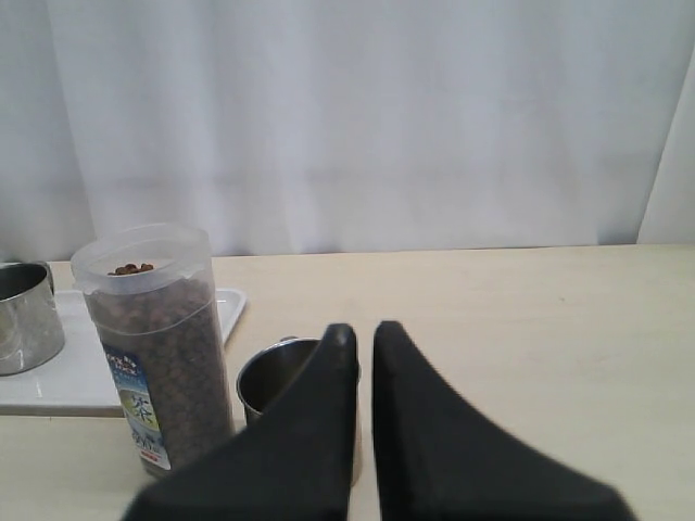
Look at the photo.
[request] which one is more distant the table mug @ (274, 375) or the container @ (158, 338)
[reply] Probably the table mug.
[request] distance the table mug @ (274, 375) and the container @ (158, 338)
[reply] Close to 9.9 centimeters.
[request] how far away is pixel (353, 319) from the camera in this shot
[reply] Close to 57.3 centimeters.
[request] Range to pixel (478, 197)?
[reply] Depth: 68.9 centimeters.
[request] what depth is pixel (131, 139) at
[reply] It's 68.6 centimeters away.
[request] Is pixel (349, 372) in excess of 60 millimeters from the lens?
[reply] Yep.
